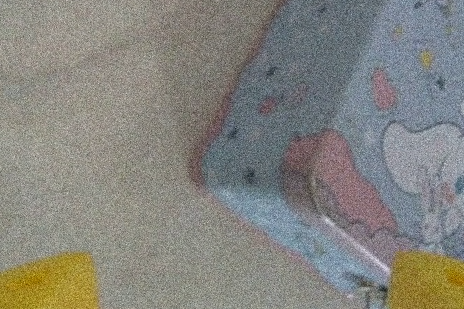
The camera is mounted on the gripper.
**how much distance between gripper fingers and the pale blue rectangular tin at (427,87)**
13.2 cm

